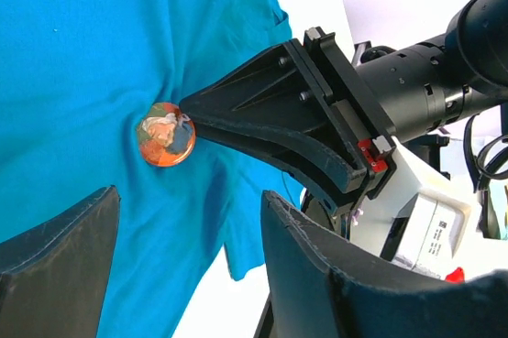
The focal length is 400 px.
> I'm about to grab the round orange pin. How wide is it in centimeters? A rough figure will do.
~4 centimeters
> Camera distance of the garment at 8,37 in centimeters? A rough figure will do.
~20 centimeters
